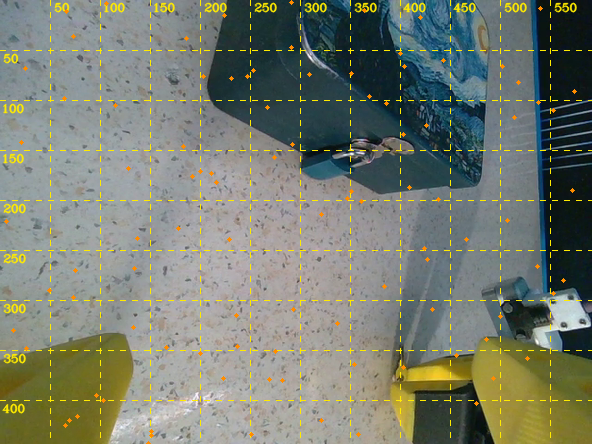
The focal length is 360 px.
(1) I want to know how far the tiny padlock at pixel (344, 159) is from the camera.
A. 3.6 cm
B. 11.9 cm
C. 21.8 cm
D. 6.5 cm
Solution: C
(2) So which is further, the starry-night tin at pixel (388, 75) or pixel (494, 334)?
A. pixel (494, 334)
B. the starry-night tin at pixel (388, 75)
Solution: A
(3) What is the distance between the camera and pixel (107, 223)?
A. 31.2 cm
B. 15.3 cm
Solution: B
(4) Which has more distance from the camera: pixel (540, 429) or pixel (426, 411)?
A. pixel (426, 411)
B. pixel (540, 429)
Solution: A
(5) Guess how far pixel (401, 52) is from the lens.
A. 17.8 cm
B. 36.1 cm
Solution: A
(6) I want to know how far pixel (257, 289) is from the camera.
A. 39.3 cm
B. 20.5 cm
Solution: B
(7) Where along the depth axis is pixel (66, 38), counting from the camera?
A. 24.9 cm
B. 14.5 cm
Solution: B
